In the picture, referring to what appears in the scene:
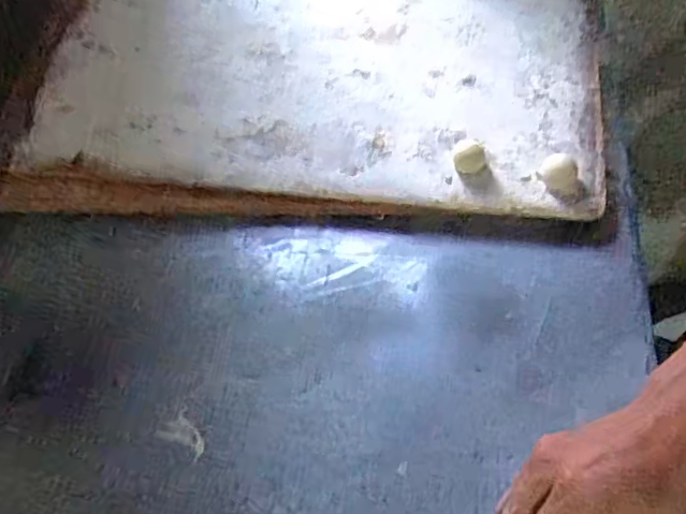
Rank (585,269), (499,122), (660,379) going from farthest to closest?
(499,122) → (585,269) → (660,379)

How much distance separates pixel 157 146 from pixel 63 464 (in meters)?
0.309

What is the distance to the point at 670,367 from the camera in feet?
1.105

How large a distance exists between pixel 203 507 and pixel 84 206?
1.099 feet

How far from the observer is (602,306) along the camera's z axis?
0.496 metres

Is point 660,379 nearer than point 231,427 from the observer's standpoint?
Yes

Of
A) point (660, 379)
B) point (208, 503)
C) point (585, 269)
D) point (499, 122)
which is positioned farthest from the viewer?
point (499, 122)

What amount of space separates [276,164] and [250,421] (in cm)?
24.9

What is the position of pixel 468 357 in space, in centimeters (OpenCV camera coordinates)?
(10.3, 8.3, 49.4)

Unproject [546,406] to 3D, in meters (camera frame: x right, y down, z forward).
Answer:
(0.159, 0.117, 0.463)

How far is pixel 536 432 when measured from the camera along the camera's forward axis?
0.454 meters

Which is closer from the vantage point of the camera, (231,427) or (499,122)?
(231,427)

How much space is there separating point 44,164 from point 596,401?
586 mm

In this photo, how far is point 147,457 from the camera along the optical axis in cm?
49.0

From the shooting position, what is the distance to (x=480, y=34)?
680 mm

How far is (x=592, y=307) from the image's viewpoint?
1.632ft

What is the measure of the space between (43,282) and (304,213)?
0.258 meters

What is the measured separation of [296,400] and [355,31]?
43.1 centimetres

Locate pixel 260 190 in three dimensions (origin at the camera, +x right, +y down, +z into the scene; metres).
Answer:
(-0.078, -0.063, 0.592)

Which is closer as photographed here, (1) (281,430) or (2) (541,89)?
(1) (281,430)

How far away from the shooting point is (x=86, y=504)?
19.10 inches

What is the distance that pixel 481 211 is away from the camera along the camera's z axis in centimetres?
55.1

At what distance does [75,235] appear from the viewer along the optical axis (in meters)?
0.630
